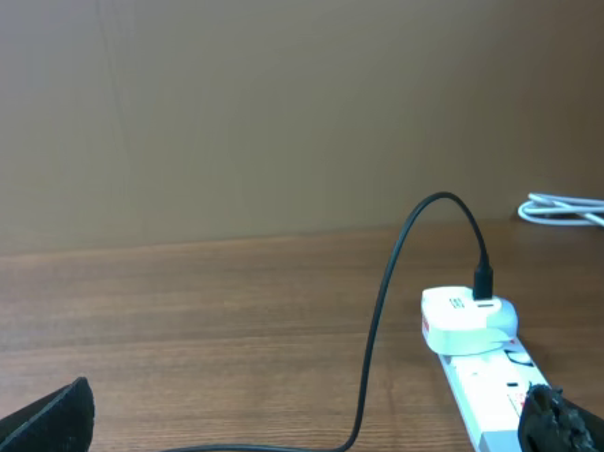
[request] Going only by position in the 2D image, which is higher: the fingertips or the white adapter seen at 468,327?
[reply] the white adapter seen at 468,327
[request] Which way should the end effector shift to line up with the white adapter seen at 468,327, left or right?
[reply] right
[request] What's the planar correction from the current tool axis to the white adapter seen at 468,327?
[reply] 4.6 in to the right and 4.8 in down
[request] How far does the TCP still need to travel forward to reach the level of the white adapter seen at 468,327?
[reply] 8.0 in
